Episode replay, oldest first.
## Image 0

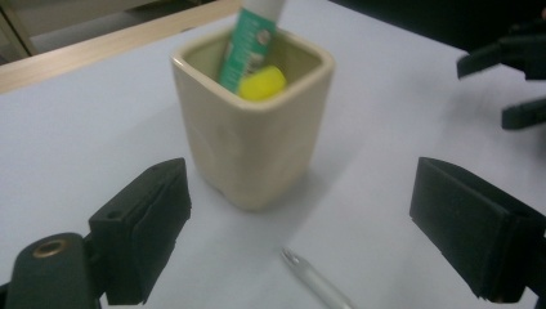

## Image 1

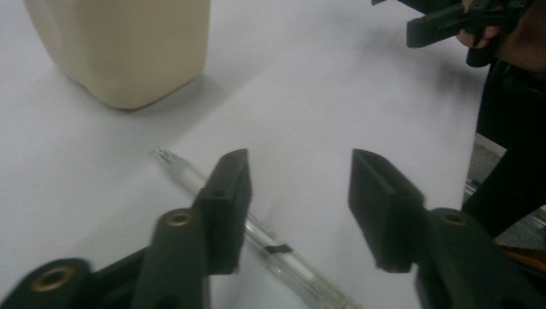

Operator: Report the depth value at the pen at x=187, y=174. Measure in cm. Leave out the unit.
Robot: 15.5
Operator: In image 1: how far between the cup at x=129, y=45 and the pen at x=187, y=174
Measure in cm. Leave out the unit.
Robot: 7.3
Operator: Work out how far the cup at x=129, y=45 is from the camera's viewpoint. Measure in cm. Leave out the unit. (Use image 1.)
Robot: 14.1
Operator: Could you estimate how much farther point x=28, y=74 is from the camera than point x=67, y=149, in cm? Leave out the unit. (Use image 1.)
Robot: 2.4
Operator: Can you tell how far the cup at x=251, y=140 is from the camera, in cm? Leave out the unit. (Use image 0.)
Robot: 15.4
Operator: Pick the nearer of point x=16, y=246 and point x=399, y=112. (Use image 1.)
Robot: point x=16, y=246
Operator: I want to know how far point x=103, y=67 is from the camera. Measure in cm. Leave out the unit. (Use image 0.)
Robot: 32.9
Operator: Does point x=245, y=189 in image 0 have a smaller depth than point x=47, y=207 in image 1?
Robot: no
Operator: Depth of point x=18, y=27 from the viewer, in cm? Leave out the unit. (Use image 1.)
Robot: 20.1
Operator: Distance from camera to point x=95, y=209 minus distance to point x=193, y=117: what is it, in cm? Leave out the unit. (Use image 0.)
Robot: 3.8
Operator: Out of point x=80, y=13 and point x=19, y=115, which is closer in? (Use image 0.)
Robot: point x=19, y=115
